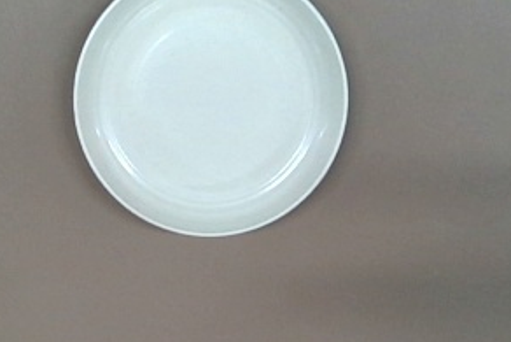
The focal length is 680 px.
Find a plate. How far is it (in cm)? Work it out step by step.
Position in the image: (212, 74)
Opposite edges: (74, 98), (347, 98)
Span in the image = 347 − 74 = 273 px
Actual span ≈ 19.7 cm
Distance = focal length × actual span ÷ span in the image = 680 × 19.7 ÷ 273 = 49.1 cm
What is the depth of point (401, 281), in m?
0.55
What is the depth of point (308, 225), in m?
0.54
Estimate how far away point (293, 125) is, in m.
0.51
